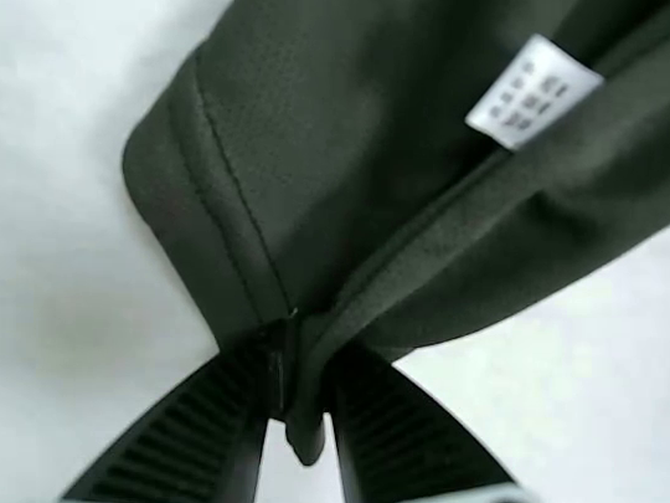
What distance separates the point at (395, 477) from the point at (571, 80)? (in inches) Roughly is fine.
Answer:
3
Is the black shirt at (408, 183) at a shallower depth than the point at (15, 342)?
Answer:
yep
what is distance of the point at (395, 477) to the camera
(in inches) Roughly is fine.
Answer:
3
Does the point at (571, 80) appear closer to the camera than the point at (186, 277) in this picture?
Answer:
yep
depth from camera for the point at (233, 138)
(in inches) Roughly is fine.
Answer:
4
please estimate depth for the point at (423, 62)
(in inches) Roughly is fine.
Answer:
4
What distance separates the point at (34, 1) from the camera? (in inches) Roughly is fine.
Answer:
4
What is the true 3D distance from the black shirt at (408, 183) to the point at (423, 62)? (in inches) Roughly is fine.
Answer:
1
